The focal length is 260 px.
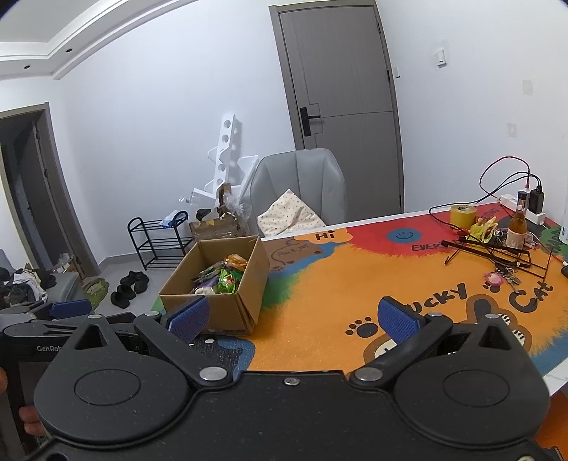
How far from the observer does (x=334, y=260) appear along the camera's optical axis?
620 millimetres

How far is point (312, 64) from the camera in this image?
5.862 ft

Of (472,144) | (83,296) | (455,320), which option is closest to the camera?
(455,320)

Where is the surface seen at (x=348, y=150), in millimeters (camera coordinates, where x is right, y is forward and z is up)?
(471, 2084, 688)

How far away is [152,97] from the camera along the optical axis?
1863 millimetres

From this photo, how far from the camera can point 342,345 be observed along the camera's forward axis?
38.6cm

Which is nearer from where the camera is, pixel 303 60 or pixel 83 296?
pixel 83 296

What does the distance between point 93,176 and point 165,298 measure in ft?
8.596

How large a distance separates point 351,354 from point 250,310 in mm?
178

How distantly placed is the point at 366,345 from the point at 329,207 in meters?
0.948

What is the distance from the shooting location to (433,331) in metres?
0.075

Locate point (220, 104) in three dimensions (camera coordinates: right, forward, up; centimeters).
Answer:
(-57.6, 191.9, 105.1)

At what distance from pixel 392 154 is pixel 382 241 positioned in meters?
1.701

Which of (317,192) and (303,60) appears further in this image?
(303,60)

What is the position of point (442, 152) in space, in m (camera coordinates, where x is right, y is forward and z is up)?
(0.899, 1.350, 0.488)

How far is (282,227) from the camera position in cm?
127.7

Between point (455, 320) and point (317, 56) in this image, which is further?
point (317, 56)

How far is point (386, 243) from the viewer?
64.5 cm

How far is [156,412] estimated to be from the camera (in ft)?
0.129

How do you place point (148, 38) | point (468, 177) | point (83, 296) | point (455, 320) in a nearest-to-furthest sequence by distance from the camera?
point (455, 320), point (468, 177), point (83, 296), point (148, 38)

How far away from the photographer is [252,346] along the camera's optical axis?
41.7cm

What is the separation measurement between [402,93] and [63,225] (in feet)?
11.681

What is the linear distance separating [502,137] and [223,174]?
1.895 meters
